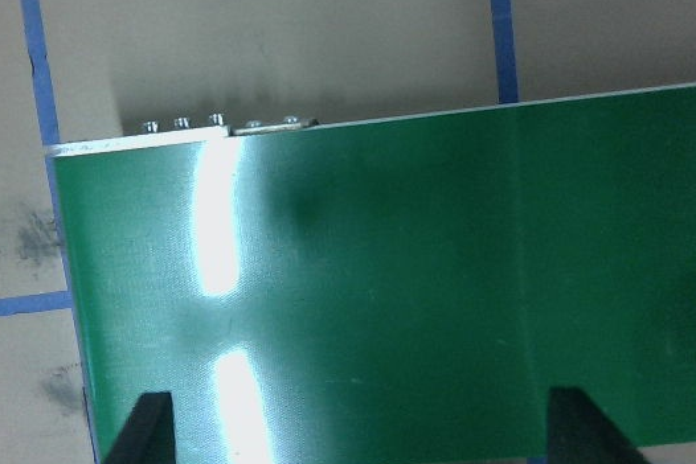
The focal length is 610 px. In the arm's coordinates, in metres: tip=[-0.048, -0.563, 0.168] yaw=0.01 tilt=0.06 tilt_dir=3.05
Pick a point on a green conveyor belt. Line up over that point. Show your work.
Green conveyor belt: at (367, 294)
Where the gripper would land: (352, 296)
Error right in the picture ≈ 0.007 m
Error up in the picture ≈ 0.001 m
Picture right, in the arm's axes = (cos(yaw), sin(yaw)) = (cos(0.01), sin(0.01)) = (1.000, 0.010)
Picture up, in the arm's axes = (-sin(yaw), cos(yaw)) = (-0.010, 1.000)
Move = error right × picture right + error up × picture up = 0.007 × (1.000, 0.010) + 0.001 × (-0.010, 1.000) = (0.007, 0.001) m
Target = tip + move = (-0.048, -0.563) + (0.007, 0.001) = (-0.041, -0.562) m
Distance to move = √(0.007² + 0.001²) = 0.007 m
Already lined up (within 0.02 m)? 0.007 < 0.02, so yes
